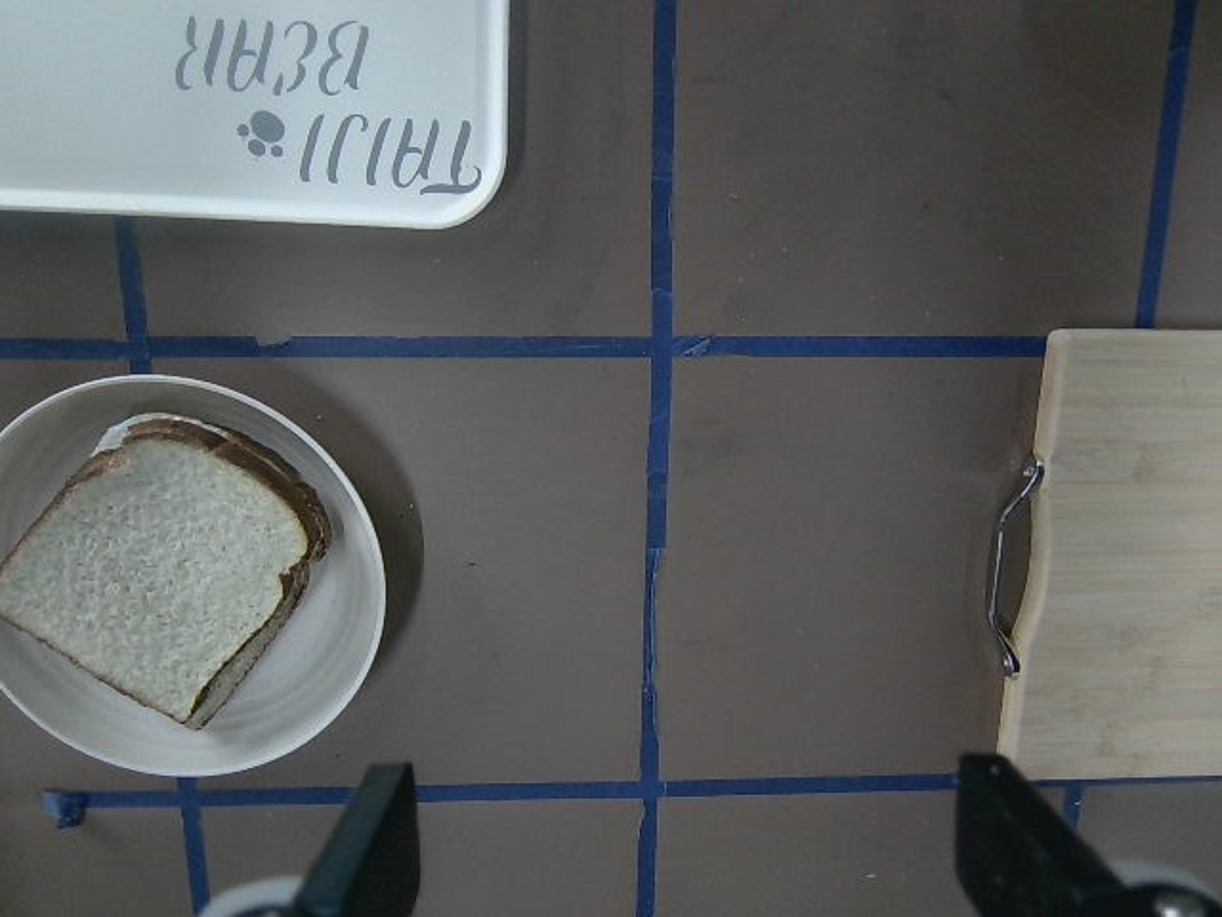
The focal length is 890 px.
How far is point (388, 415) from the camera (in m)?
0.430
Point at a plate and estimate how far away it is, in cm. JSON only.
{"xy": [312, 669], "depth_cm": 44.8}
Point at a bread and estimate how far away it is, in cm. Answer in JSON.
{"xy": [163, 568], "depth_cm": 39.8}
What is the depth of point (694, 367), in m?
0.430
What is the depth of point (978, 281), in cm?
42.7
